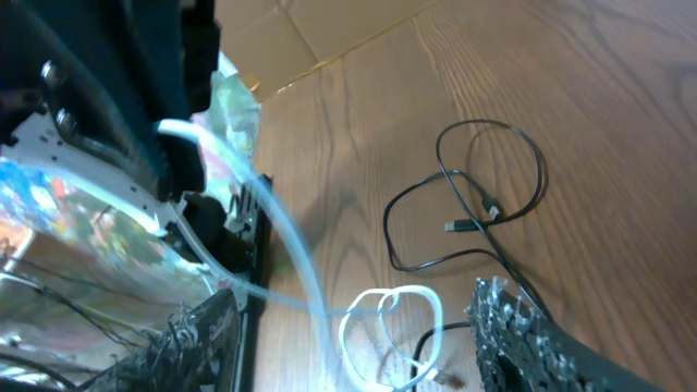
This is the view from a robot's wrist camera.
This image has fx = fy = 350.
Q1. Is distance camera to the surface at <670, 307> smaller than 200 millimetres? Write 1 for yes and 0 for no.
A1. 0

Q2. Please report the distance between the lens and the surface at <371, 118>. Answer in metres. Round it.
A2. 0.70

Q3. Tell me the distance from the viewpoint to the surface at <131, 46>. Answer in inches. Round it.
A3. 5

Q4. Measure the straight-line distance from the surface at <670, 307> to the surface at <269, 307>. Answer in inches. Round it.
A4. 19

